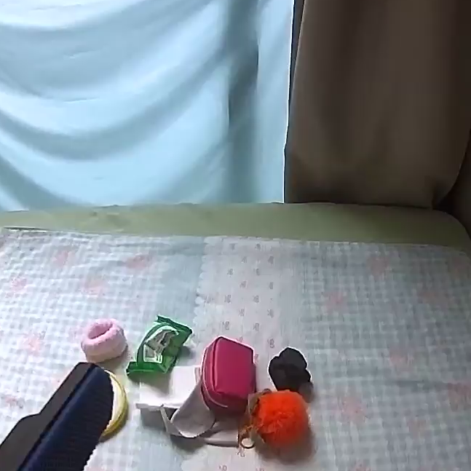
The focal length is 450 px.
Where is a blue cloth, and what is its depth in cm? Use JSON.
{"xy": [116, 65], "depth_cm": 93.3}
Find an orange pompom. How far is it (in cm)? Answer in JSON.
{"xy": [278, 413], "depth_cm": 52.8}
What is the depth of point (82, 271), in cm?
76.4
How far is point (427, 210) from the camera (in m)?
0.965
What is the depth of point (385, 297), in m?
0.751
